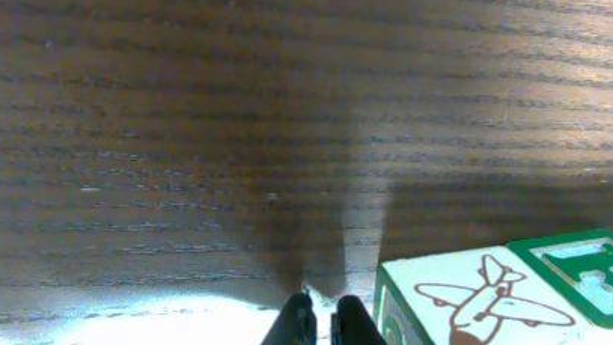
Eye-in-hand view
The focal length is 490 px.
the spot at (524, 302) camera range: 9.2 cm
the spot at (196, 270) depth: 9.4 cm
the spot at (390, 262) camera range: 10.4 cm
